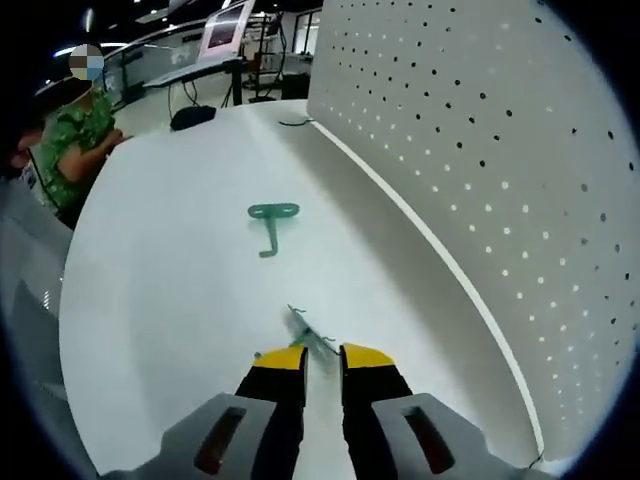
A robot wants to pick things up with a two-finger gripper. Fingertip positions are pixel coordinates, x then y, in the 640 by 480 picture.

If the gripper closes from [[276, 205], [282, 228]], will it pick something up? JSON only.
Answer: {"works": true}

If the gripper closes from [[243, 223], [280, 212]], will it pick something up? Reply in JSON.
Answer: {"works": false, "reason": "finger_hits_object"}

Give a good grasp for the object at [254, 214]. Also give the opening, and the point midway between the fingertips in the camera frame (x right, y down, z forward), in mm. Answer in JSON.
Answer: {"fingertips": [[237, 219], [311, 215]], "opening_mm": 68, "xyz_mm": [-44, -27, 184]}

